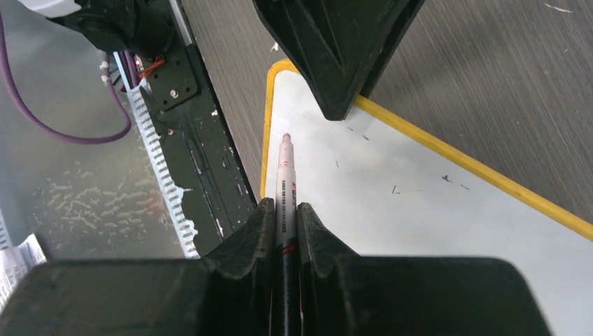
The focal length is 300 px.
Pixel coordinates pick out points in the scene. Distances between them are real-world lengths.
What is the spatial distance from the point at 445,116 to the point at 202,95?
0.996ft

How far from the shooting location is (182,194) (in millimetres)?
424

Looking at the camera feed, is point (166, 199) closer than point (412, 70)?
No

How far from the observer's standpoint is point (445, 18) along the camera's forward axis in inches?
12.67

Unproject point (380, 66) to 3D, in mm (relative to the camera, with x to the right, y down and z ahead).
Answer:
(47, -56, 160)

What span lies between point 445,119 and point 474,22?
10.4cm

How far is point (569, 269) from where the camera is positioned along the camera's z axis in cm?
16.5

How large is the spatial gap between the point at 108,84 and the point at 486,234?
50.0 cm

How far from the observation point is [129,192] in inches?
17.74

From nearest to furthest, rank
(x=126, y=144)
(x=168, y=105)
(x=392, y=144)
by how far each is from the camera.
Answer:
1. (x=392, y=144)
2. (x=168, y=105)
3. (x=126, y=144)

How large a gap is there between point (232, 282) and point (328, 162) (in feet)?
0.63

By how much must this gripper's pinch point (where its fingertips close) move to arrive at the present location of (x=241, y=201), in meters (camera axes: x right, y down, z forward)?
(-0.065, 0.022, 0.251)

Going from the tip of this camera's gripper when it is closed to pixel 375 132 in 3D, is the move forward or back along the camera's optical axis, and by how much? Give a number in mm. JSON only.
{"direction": "forward", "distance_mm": 34}

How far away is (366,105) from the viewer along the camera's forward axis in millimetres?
174

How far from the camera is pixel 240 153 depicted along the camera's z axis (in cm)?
39.8

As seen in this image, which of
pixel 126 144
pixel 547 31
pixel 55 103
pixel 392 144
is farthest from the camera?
pixel 55 103

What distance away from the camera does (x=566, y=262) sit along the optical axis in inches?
6.41

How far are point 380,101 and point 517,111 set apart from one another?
5.38 inches

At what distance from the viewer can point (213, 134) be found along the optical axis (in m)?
0.41

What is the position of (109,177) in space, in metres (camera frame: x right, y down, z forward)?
(-0.281, 0.009, 0.460)

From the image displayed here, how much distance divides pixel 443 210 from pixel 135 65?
45.4cm

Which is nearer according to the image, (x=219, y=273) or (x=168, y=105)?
(x=219, y=273)

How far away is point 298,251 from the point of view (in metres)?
0.12

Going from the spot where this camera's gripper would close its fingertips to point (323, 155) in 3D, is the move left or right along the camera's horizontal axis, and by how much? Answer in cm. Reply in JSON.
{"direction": "right", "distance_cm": 2.6}

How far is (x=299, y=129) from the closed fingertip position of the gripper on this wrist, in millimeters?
87

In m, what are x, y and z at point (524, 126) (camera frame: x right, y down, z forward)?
(0.237, -0.046, 0.305)
